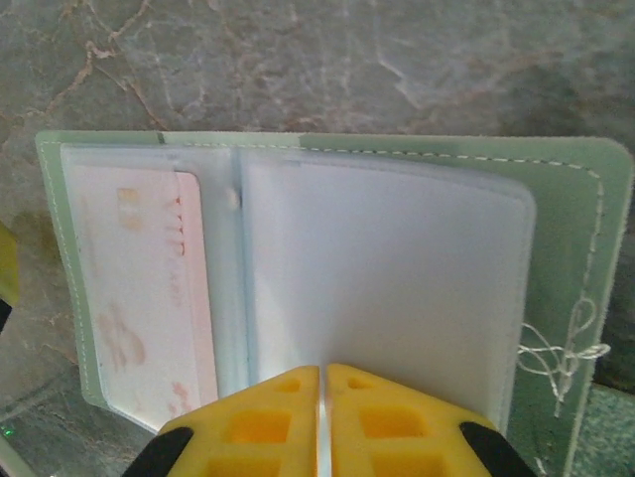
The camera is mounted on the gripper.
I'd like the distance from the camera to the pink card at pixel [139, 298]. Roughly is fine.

13 centimetres

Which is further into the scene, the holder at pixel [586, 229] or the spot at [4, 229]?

the spot at [4, 229]

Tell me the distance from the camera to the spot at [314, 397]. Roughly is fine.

7 centimetres

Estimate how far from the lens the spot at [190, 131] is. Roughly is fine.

10 centimetres

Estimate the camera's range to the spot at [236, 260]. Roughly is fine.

10 centimetres

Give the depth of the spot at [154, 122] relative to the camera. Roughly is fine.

11 centimetres

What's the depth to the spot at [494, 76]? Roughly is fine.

7 centimetres

